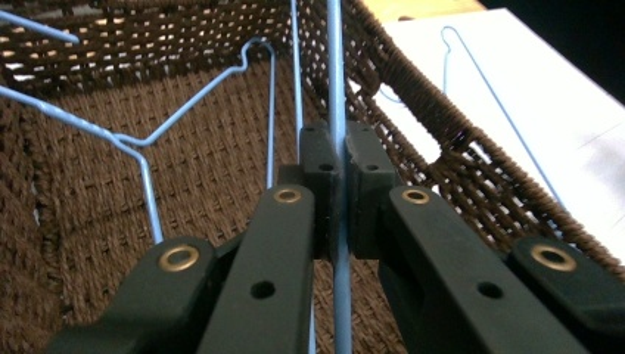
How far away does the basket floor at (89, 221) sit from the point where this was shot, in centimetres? Looks like 22 centimetres.
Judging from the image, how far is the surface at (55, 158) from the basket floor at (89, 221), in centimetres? They're about 6 centimetres apart.
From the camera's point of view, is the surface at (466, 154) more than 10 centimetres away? Yes.
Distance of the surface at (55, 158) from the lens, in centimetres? It's roughly 24 centimetres from the lens.
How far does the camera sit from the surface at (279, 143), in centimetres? About 30 centimetres.
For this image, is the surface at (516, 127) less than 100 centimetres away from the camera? Yes.
